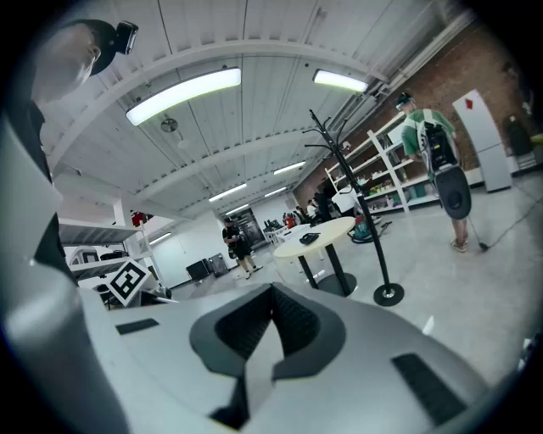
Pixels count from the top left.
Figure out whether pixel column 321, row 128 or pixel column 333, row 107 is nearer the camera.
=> Of pixel column 333, row 107 and pixel column 321, row 128, nearest the camera position is pixel column 321, row 128.
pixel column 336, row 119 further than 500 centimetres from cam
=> No.
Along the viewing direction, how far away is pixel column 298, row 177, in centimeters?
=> Pixel column 298, row 177 sits 587 centimetres from the camera.
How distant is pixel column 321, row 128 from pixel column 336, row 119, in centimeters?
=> Between pixel column 336, row 119 and pixel column 321, row 128, the distance is 266 centimetres.
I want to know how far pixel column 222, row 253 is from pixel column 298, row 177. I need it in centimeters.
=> The estimated distance from pixel column 298, row 177 to pixel column 222, row 253 is 470 centimetres.
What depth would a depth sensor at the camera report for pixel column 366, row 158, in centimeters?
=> From where the picture was taken, pixel column 366, row 158 is about 295 centimetres away.
